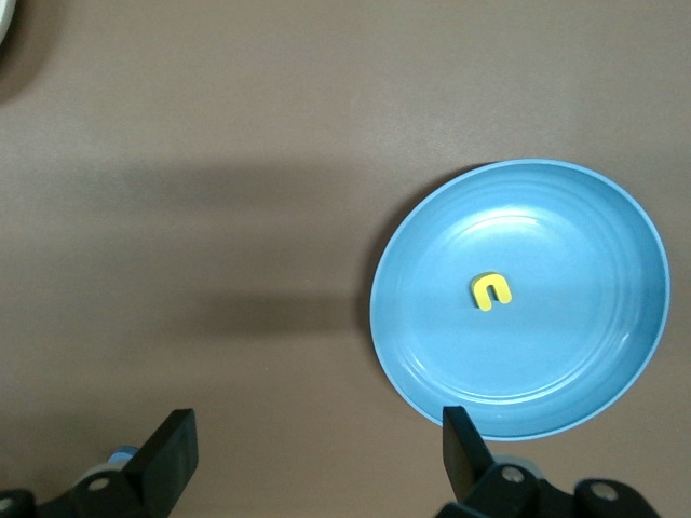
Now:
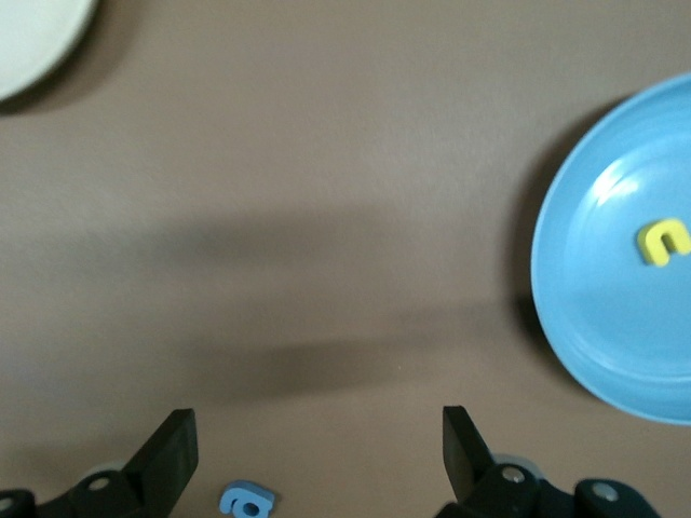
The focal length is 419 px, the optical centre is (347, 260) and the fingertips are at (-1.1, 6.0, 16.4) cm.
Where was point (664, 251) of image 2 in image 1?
[488, 298]
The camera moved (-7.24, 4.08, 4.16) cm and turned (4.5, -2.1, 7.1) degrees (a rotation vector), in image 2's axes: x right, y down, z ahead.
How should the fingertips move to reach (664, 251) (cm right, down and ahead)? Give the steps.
Same point in image 1: (488, 298)
Lens distortion: small
Corrected for the turn = (488, 298) rotated by (-4.5, 2.1, -7.1) degrees = (512, 313)
Shift in x = 512 - 664 = -152 px
Pixels from centre = 512 - 347 = 165 px
Depth = (focal length × move right - pixels from centre × move ahead) / shift = (419 × (-7.24) - 165 × 4.16) / (-152) = (-3033.56 - 686.4) / (-152) = -3719.96 / (-152) = 24.5 cm
Right of the camera ≈ 18.8 cm
Down from the camera ≈ -0.5 cm
Offset = (right, down, depth) - fingertips = (18.8, -0.5, 24.5) - (-1.1, 6.0, 16.4) = (19.9, -6.5, 8.1) cm
If I closed now, would that point be between the fingertips? no
